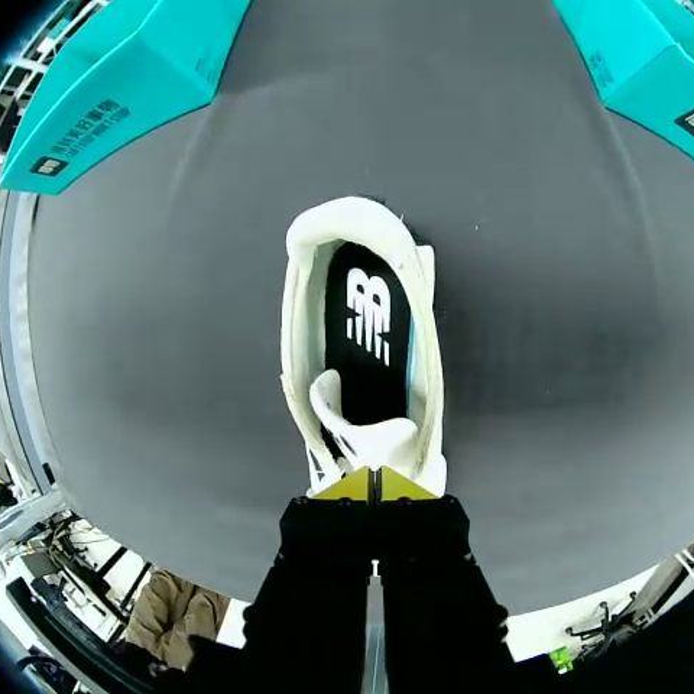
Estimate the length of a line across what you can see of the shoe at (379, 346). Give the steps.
Actual size ~ 7.9 cm
Edges: (280, 351), (436, 344)
Apparent size = sqrt((436 - 280)**2 + (351 - 344)**2) = 156 px
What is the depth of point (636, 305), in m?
0.204
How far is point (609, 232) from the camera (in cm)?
19.4
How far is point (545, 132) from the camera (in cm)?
18.0
